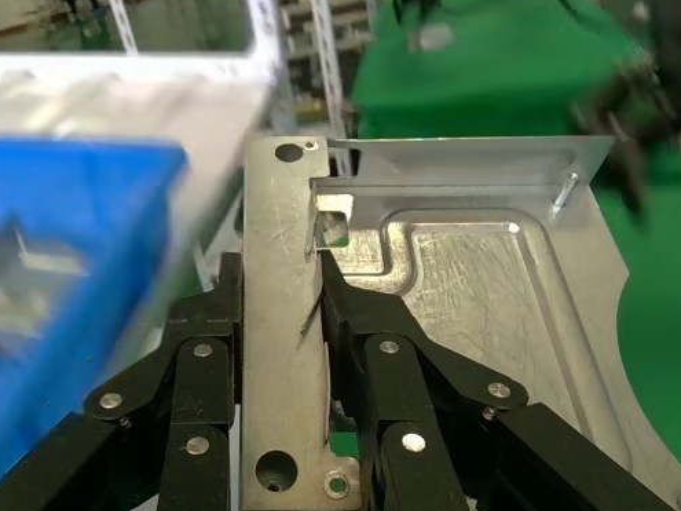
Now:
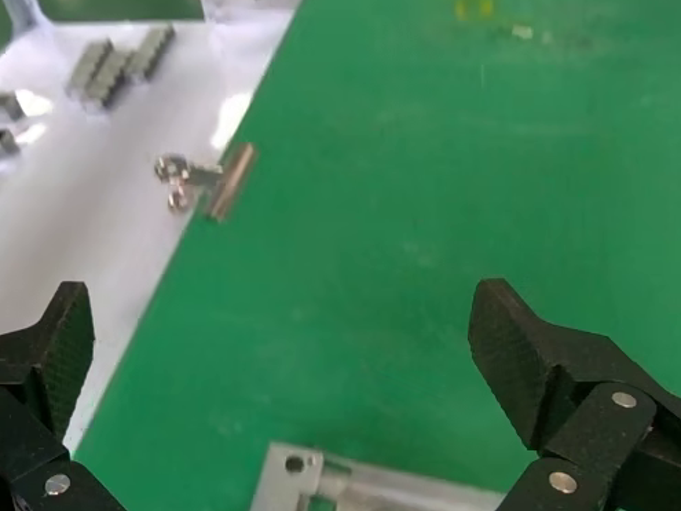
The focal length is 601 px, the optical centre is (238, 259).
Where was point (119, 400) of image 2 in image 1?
out of view
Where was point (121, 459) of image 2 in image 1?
out of view
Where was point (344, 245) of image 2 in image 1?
out of view
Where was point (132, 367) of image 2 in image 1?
out of view
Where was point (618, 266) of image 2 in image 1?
out of view
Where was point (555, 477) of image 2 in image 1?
on the gripper
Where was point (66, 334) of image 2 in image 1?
on the gripper
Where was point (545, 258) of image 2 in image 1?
out of view
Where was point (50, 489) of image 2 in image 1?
on the gripper
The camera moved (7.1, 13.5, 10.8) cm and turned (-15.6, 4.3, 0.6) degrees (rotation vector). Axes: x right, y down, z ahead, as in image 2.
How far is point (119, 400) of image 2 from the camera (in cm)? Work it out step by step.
Match in image 1: out of view, so can't triangulate
Estimated depth ≈ 32.3 cm
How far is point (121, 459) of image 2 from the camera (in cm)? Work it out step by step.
Match in image 1: out of view, so can't triangulate
Estimated depth ≈ 30.2 cm
